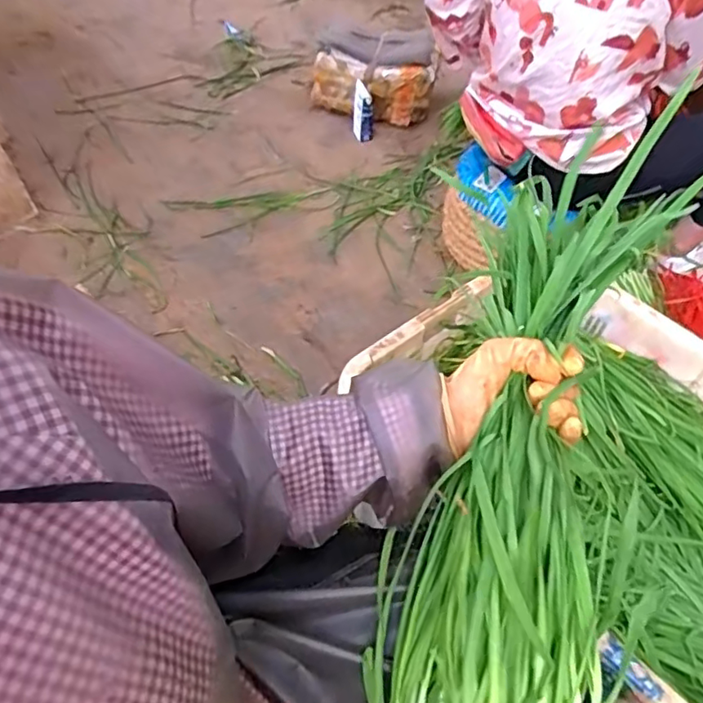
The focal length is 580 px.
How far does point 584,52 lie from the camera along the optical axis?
926mm

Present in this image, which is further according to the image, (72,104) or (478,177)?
(72,104)

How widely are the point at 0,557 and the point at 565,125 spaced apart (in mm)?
1065

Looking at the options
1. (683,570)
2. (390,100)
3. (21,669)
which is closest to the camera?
(21,669)

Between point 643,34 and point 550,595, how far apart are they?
89.0cm

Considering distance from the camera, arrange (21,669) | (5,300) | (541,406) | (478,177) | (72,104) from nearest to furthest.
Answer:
(21,669), (5,300), (541,406), (478,177), (72,104)

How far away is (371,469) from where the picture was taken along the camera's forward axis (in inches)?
16.59

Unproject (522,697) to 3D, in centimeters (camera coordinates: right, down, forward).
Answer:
(10.3, 20.9, 33.5)

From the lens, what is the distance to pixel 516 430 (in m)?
0.397

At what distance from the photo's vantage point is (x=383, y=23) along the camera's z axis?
216.1 centimetres

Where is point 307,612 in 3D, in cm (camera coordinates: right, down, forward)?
(-3.4, 20.6, 44.3)

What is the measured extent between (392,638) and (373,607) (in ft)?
0.084

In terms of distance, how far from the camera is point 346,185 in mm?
1580

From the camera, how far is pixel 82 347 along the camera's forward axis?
0.960 ft

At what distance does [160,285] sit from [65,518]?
122.2 centimetres

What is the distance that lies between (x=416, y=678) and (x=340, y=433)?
181mm

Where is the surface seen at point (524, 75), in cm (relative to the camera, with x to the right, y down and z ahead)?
(29.5, -46.6, 101.1)

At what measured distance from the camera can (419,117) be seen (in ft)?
5.671

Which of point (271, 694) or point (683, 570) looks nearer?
point (271, 694)

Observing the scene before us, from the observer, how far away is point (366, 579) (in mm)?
451

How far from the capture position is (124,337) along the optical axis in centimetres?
31.1

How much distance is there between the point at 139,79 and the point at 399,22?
0.911 meters

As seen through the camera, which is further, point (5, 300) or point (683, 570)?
point (683, 570)
